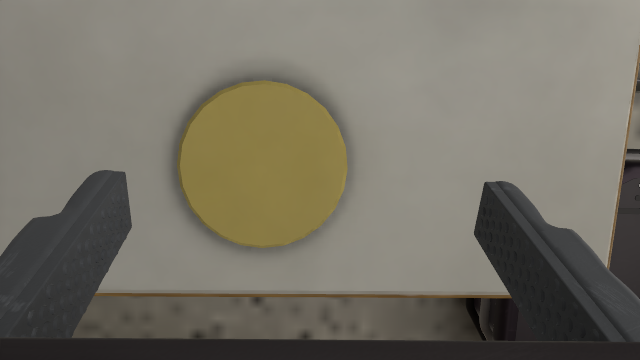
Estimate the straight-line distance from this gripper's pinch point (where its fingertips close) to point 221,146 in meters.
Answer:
0.127

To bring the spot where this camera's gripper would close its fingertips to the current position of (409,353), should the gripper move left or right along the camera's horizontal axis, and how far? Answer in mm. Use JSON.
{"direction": "right", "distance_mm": 17}

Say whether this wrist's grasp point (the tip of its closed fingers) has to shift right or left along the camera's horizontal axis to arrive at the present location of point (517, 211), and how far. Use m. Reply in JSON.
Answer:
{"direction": "right", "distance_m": 0.060}

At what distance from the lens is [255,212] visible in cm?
28.6

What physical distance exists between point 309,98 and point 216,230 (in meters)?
0.090

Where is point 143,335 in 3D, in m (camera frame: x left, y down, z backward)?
(0.379, 0.334, -1.101)

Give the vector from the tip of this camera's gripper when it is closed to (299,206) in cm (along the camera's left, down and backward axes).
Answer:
(0.8, 0.7, -12.4)

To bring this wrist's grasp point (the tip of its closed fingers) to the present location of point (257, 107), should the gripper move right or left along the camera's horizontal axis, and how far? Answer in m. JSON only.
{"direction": "left", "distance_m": 0.030}

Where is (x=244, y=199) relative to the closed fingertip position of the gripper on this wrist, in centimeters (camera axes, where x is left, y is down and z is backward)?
(3.8, 0.3, -12.1)

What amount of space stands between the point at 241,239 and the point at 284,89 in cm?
8.7

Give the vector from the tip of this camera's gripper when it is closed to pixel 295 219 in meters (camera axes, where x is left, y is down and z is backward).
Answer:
(0.010, 0.015, -0.125)

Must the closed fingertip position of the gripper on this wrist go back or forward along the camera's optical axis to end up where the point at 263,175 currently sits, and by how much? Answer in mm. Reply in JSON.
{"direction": "forward", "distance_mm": 119}

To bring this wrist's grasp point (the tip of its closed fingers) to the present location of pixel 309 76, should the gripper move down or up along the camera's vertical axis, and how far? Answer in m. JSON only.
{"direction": "up", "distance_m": 0.065}

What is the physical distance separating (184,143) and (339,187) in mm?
88

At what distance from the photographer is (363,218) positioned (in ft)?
0.989

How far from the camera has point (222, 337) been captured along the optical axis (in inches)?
43.85

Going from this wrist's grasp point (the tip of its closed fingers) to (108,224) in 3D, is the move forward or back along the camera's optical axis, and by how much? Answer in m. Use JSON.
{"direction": "back", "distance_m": 0.024}

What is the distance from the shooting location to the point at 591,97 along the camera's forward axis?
29.6 centimetres

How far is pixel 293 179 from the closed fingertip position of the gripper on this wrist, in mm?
121

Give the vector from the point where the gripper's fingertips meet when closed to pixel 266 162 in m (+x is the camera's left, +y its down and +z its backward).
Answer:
(0.025, -0.017, -0.118)
